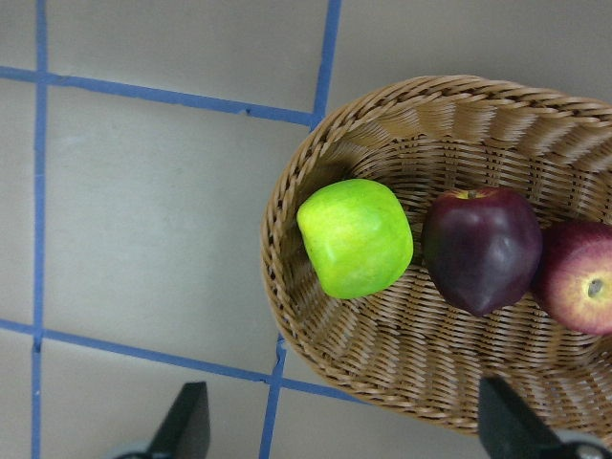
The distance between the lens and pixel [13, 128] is 38.6 cm.
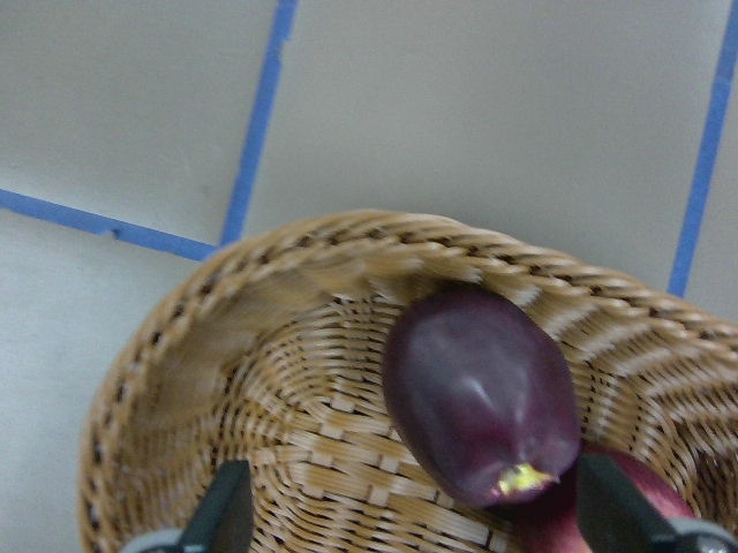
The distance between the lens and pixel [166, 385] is 22.3 cm.
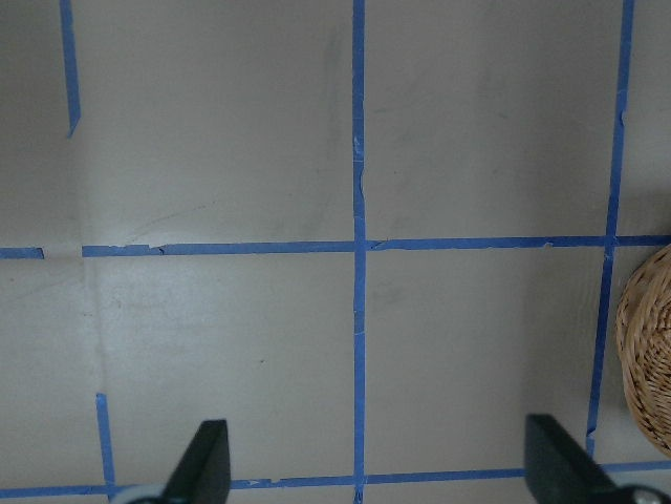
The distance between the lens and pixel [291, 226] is 43.9 cm.
